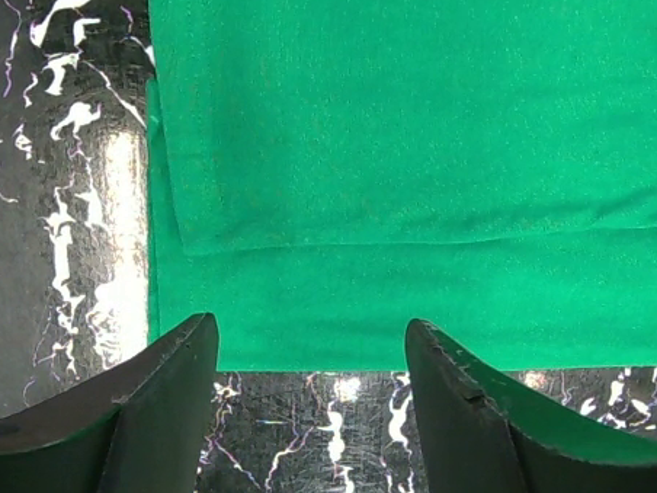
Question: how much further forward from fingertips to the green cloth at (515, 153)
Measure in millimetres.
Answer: approx. 126 mm

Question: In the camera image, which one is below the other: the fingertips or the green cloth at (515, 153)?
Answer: the fingertips

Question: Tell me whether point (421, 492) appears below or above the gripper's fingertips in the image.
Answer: below

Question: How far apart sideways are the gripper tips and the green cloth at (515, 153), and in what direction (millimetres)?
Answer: 92 mm to the right

